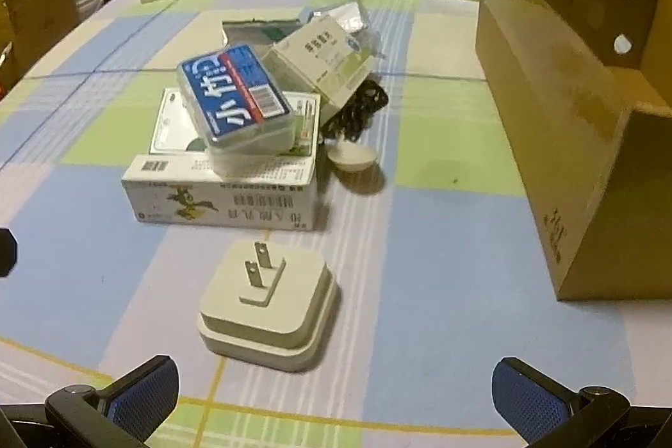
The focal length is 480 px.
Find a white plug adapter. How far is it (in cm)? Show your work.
Position in the image: (270, 315)
Endpoints: (208, 285), (330, 321)
Span in the image = √((330 - 208)² + (321 - 285)²) = 127 px
Real span ≈ 6.5 cm
Distance from the camera = focal length · real span / span in the image = 480 · 6.5 / 127 = 24.6 cm
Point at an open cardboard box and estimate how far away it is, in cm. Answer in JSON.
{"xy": [657, 136], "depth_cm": 17.0}
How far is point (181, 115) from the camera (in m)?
0.309
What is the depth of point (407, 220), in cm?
30.6
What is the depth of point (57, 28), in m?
1.186
